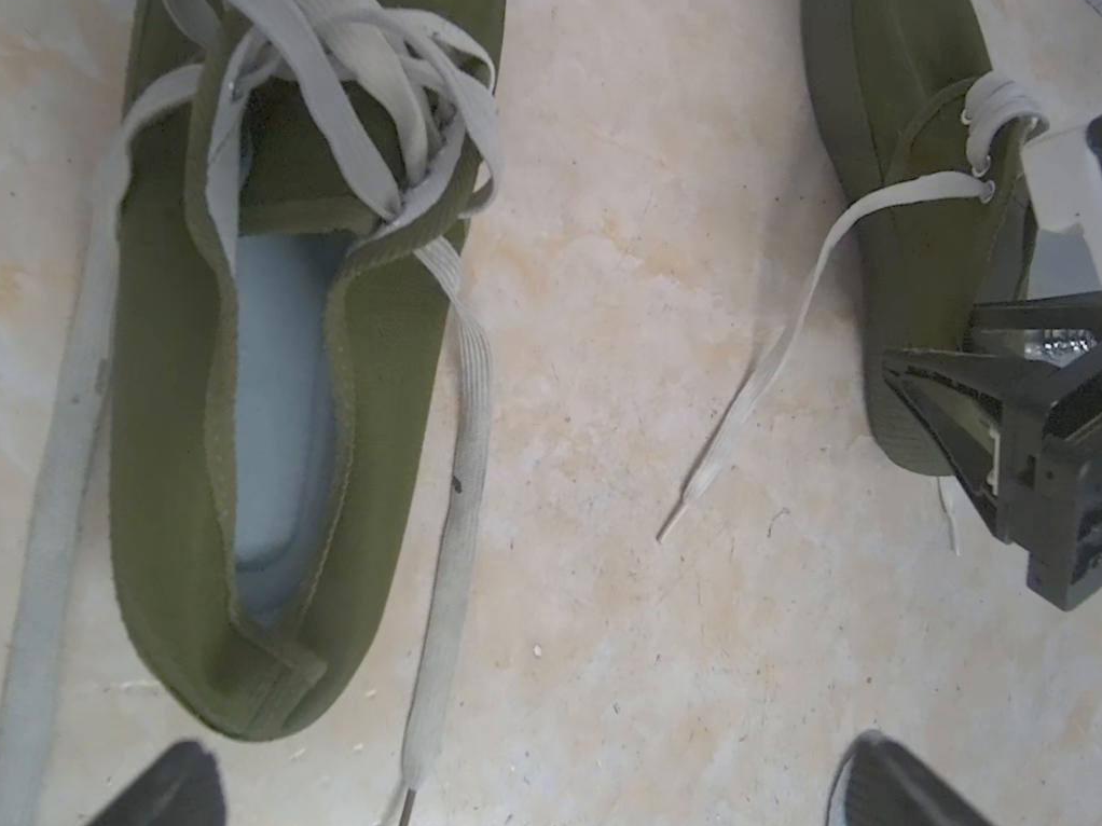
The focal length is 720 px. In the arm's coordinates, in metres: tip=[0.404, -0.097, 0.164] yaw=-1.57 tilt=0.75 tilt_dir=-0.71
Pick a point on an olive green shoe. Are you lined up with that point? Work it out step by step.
Olive green shoe: at (895, 42)
Where the gripper would land if it went straight down: (305, 597)
Gap right in the image ≈ 0.255 m
Gap up in the image ≈ 0.196 m
Image right, in the arm's axes = (cos(yaw), sin(yaw)) = (cos(-1.57), sin(-1.57)) = (0.001, -1.000)
Image up, in the arm's axes = (-sin(yaw), cos(yaw)) = (1.000, 0.001)
Move = gap right × image right + gap up × image up = 0.255 × (0.001, -1.000) + 0.196 × (1.000, 0.001) = (0.196, -0.255) m
Target = tip + move = (0.404, -0.097) + (0.196, -0.255) = (0.600, -0.352) m
Length of the move = √(0.196² + (-0.255)²) = 0.322 m
Lined up (within 0.02 m)? 0.322 ≥ 0.02, so no
